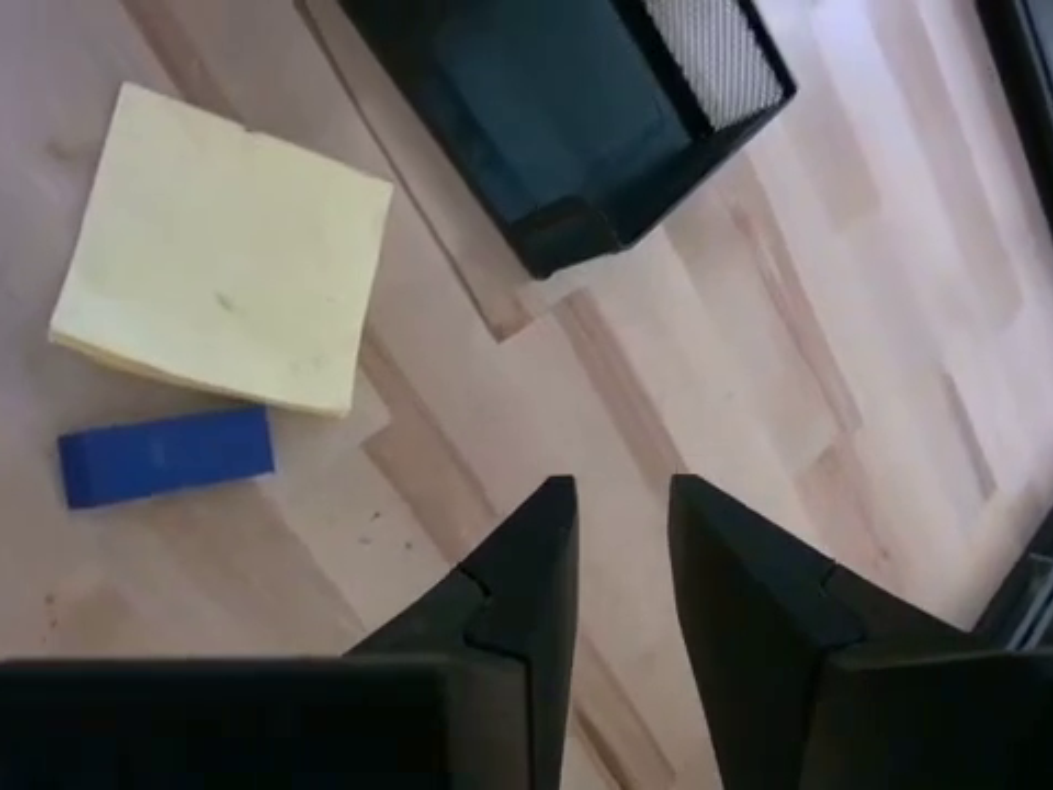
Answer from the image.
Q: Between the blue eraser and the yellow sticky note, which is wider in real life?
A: yellow sticky note
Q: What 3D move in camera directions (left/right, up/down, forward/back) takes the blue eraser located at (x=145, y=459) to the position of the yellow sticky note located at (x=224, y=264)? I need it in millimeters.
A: right by 14; up by 53; forward by 15
